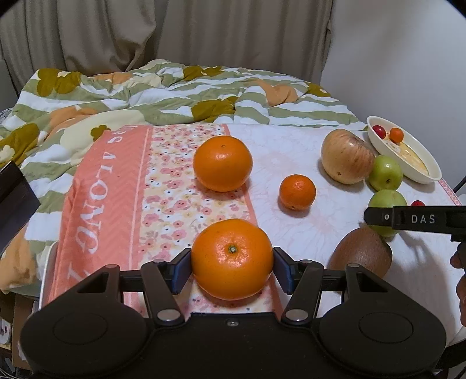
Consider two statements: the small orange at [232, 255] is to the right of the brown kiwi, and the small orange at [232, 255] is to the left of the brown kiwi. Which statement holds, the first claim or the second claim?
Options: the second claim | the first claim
the second claim
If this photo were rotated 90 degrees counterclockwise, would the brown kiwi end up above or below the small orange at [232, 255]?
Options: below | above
above
